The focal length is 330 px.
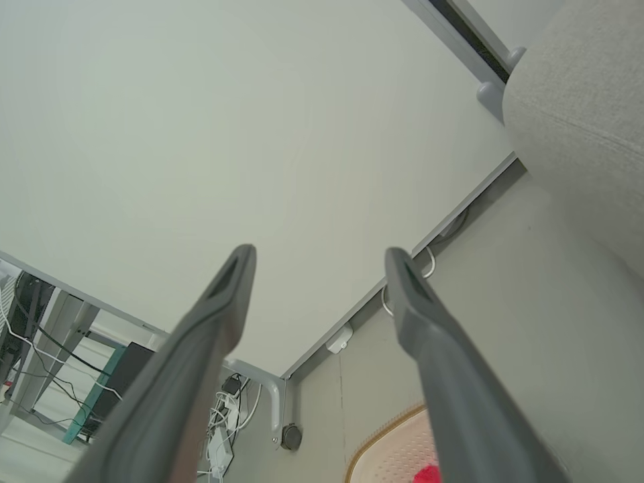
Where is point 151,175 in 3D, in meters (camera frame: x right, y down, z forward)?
(-0.363, -0.141, 0.697)

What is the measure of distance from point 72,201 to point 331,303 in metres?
0.662

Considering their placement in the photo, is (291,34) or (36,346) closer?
(291,34)

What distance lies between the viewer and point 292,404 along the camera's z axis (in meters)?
1.052

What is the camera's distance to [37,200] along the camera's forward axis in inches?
27.99

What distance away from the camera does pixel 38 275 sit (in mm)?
813

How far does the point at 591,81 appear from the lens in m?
0.266

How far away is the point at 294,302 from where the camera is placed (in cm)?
89.4

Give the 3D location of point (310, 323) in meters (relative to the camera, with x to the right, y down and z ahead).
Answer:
(-0.033, 0.233, 0.936)

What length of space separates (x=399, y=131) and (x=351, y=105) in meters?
0.114

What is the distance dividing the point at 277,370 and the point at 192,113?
0.772 metres

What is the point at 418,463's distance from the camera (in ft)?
1.736

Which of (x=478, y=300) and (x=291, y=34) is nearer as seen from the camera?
(x=291, y=34)

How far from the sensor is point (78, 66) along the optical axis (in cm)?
58.5

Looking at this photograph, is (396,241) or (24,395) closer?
(396,241)

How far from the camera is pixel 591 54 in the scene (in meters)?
0.275

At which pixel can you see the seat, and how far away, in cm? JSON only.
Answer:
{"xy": [634, 101], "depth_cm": 22.2}

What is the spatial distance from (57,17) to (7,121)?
0.237 metres
